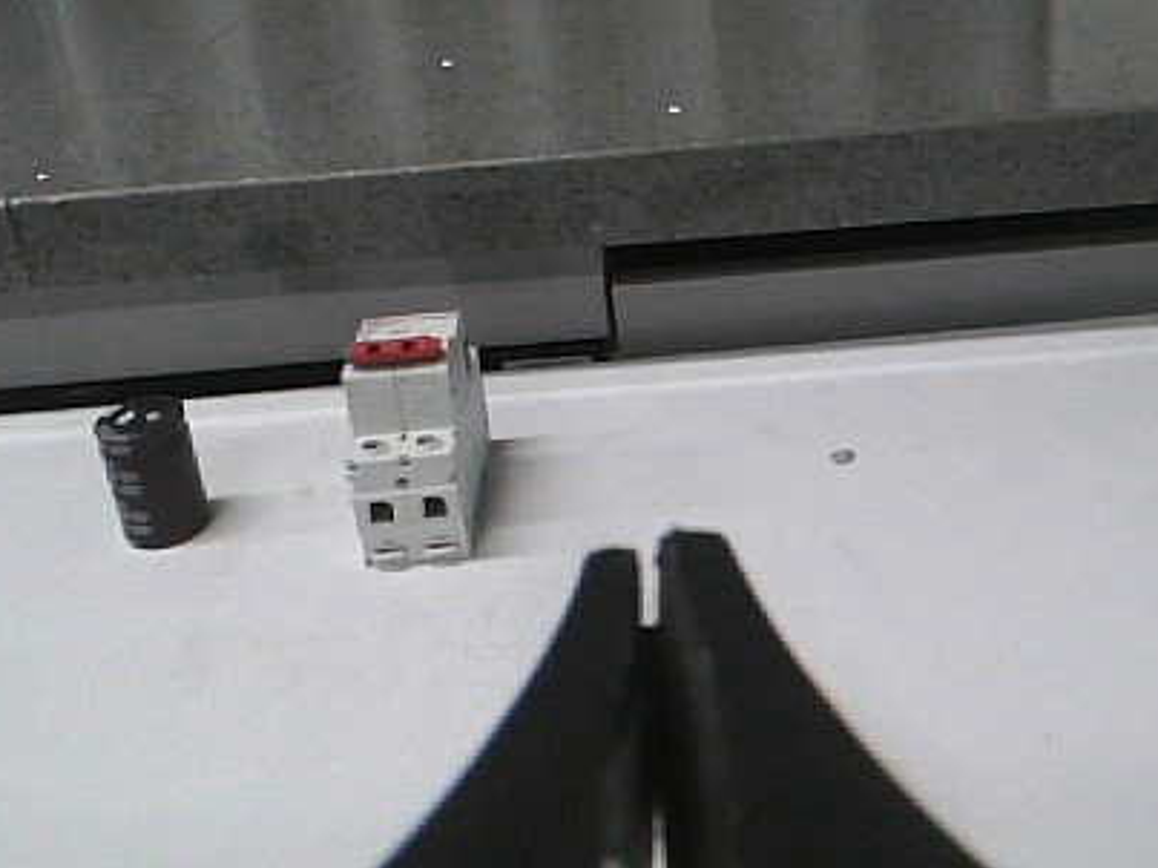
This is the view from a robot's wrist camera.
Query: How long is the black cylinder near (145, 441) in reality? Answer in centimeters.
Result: about 5.2 cm
